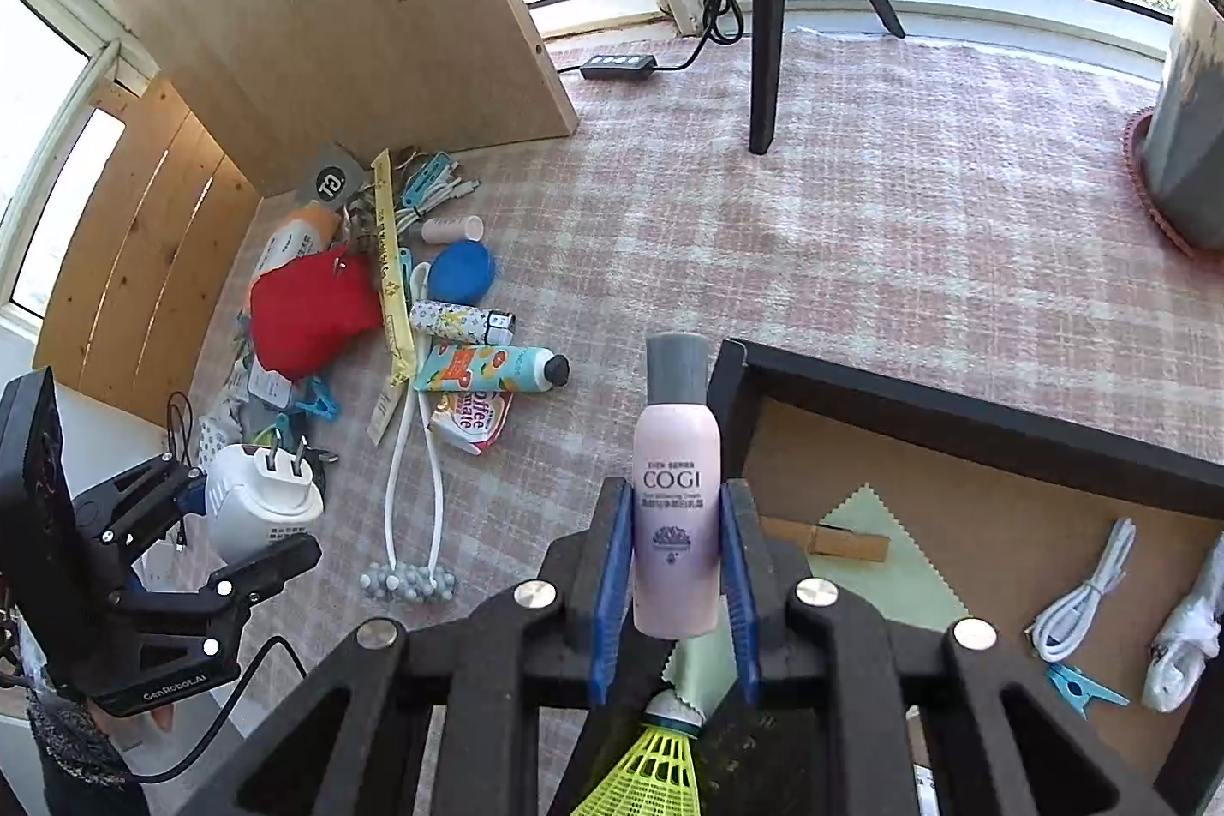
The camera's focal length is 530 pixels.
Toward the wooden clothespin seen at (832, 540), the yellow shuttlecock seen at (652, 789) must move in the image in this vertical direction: up.
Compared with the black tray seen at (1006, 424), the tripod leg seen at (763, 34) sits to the left in the photo.
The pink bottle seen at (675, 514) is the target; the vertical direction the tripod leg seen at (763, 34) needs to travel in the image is down.
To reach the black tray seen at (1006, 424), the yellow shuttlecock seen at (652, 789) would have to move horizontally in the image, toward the right.
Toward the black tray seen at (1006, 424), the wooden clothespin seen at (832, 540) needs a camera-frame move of 0.061 m to the right, 0.054 m up and 0.038 m back.
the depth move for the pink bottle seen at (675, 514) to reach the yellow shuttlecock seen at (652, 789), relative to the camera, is farther
